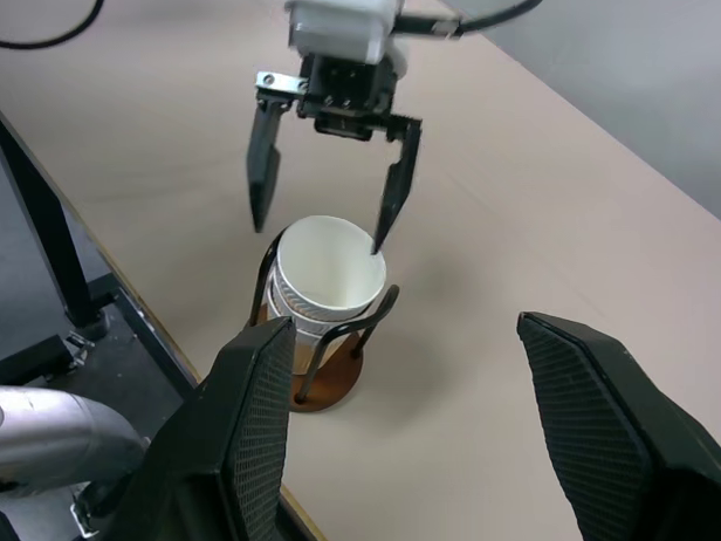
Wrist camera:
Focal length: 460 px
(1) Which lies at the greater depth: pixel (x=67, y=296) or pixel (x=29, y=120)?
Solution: Pixel (x=67, y=296).
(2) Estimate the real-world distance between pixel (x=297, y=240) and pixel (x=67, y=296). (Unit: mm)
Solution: 924mm.
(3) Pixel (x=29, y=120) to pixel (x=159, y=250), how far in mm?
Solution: 209mm.
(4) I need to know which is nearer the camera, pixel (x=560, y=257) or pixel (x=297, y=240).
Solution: Pixel (x=297, y=240).
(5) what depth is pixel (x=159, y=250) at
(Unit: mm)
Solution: 417mm.
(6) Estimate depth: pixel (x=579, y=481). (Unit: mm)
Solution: 77mm.
